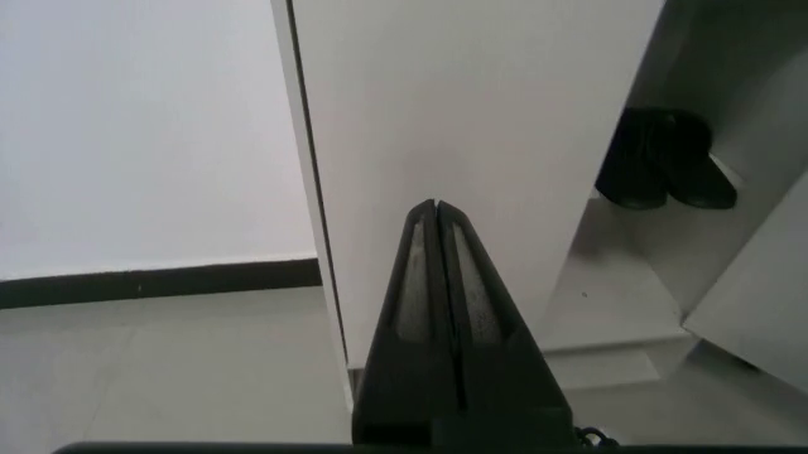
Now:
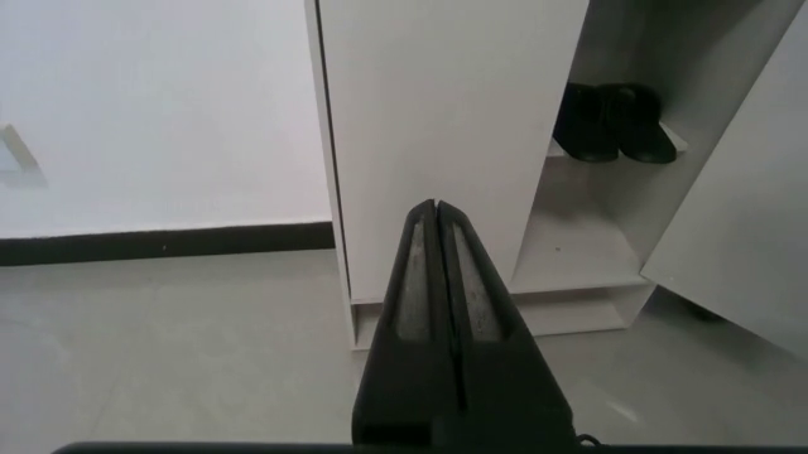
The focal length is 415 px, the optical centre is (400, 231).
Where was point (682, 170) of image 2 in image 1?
[738, 212]
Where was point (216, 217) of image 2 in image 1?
[194, 255]
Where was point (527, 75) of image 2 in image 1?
[566, 114]
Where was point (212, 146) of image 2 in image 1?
[185, 180]
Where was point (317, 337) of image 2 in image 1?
[307, 397]
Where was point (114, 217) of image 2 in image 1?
[78, 257]
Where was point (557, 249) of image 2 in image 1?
[583, 295]
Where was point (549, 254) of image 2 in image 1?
[575, 302]
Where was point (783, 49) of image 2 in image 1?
out of view
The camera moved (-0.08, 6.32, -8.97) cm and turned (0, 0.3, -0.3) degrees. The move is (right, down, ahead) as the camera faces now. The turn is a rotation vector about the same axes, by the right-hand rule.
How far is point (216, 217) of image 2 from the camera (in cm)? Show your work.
In image 1: (194, 255)
Lens distortion: small
Corrected for the turn = (194, 255) rotated by (0, -0.3, 0.3) degrees = (191, 254)
Parallax in y = 254 - 217 = 37 px
Pixels from centre = 254 - 231 = 23 px
Depth = (focal length * move down - pixels from centre * move ahead) / parallax = (415 * 6.32 - 23 * (-8.97)) / 37 = (2622.8 - (-206.31)) / 37 = 2829.11 / 37 = 76.5 cm
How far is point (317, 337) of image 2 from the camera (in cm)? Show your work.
In image 1: (307, 397)
Lens distortion: small
Corrected for the turn = (307, 397) rotated by (0, -0.3, 0.3) degrees = (304, 397)
Parallax in y = 397 - 337 = 60 px
Pixels from centre = 397 - 231 = 166 px
Depth = (focal length * move down - pixels from centre * move ahead) / parallax = (415 * 6.32 - 166 * (-8.97)) / 60 = (2622.8 - (-1489.02)) / 60 = 4111.82 / 60 = 68.5 cm
